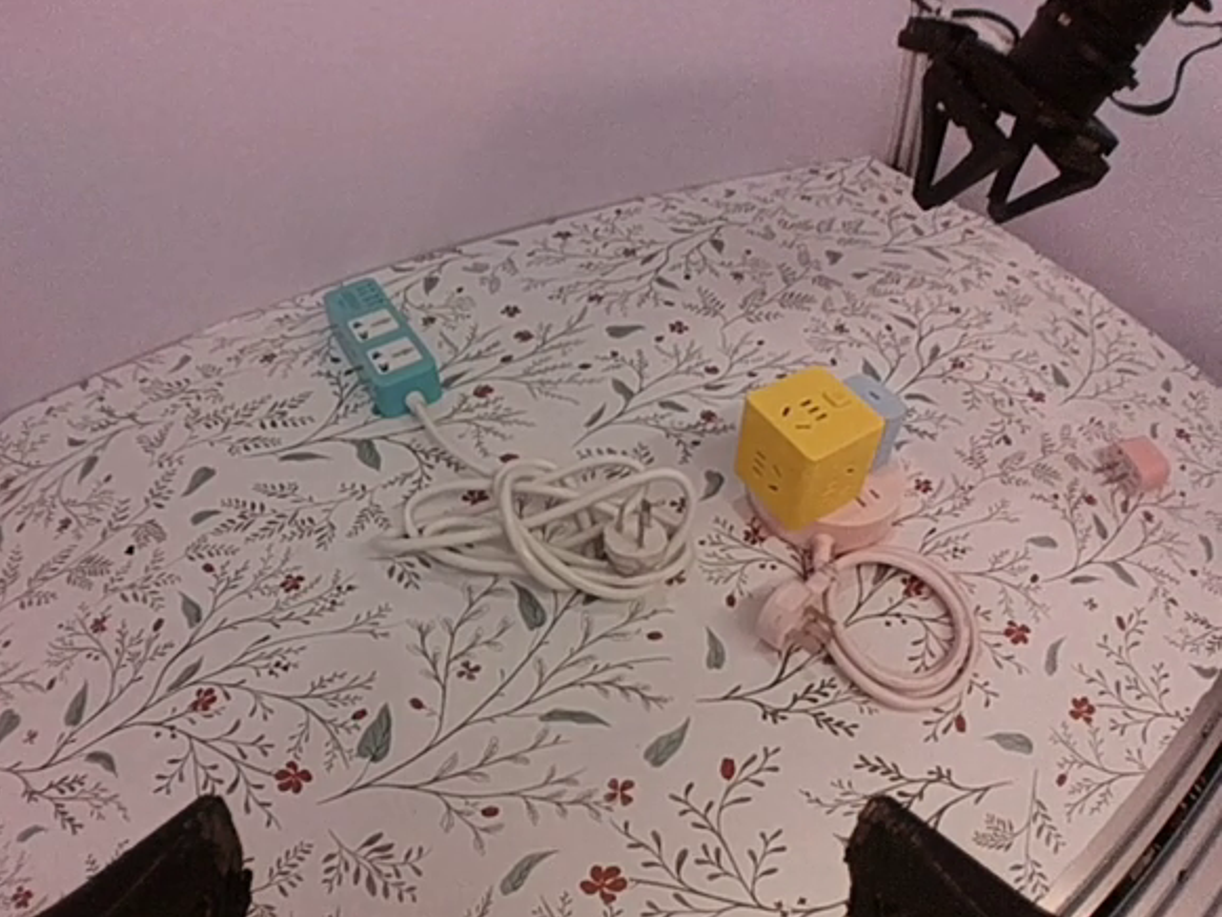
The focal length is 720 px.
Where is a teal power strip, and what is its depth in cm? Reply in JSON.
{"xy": [388, 354], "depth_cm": 51.8}
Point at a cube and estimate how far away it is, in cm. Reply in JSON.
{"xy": [808, 444], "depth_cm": 35.1}
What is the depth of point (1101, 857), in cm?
25.7
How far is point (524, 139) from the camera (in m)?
0.645
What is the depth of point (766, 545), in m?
0.415
